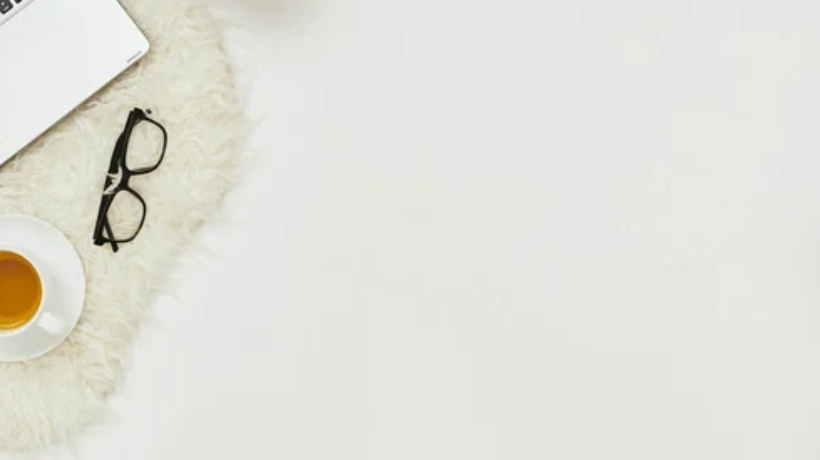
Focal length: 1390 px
What is the longest measurement of the eyeglasses, in cm? A rough figure will do. Don't use digits. fourteen centimetres
Can you estimate how long the eyeglass frame is, in cm? A rough figure will do. Don't use digits. fourteen centimetres
Work out how far the eyeglasses at <123, 174> is from the white saucer at <51, 258>. In cm, please. A rough figure will do. Don't use digits. eleven centimetres
